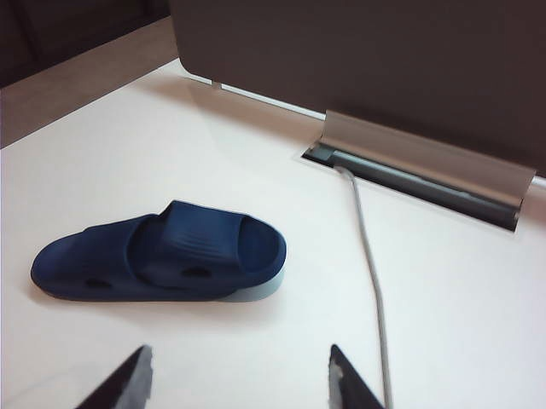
[request] State the lateral offset of the slippers with respect to the gripper tips. (in m) No need to be exact. Leave out the unit. Count right as positive.
[reply] -0.13
[request] What's the forward offset of the slippers from the fingertips along the tool axis in m? No need to be exact. Leave out the unit.
[reply] 0.29
